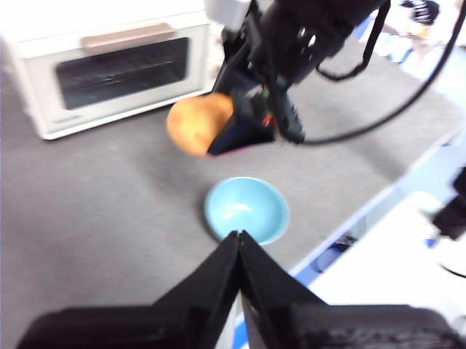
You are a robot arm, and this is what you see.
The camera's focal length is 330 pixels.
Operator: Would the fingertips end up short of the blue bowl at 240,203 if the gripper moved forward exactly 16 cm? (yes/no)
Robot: yes
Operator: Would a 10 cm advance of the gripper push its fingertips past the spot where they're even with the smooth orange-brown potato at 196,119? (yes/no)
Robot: no
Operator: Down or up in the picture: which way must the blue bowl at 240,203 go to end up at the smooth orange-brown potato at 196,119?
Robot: up
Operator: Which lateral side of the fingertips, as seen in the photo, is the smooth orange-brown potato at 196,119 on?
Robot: left
